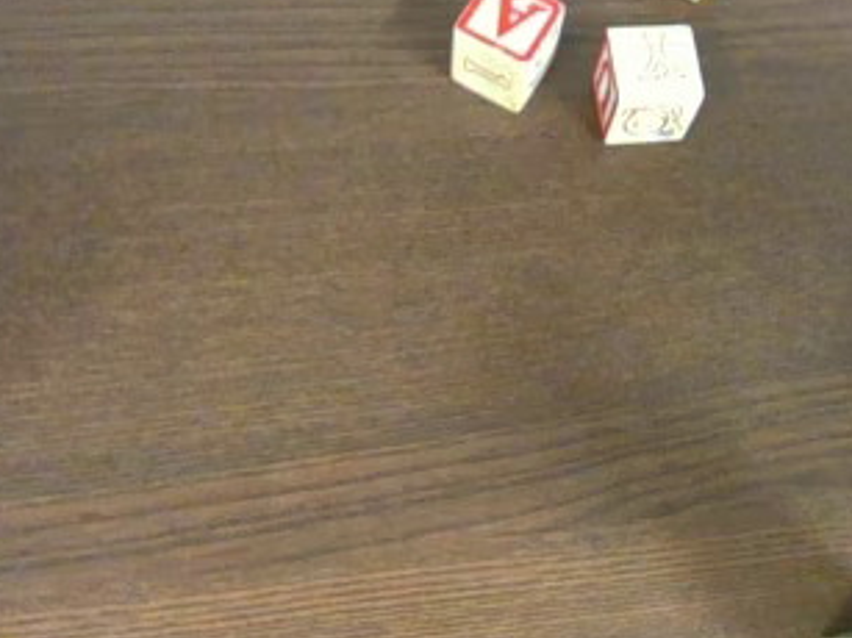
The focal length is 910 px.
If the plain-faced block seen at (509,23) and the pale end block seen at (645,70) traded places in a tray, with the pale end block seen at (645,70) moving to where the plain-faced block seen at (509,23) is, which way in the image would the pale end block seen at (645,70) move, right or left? left
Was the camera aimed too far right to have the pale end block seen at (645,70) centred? no
